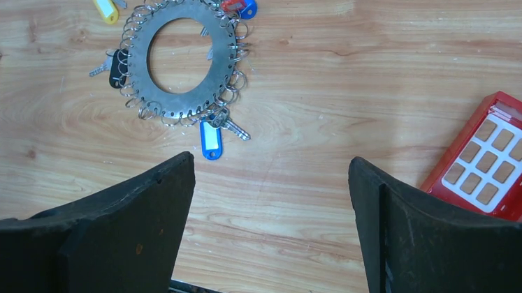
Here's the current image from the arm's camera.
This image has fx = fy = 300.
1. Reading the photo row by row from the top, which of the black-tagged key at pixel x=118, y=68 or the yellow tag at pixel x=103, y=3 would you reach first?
the yellow tag
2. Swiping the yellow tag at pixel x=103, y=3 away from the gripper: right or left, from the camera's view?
left
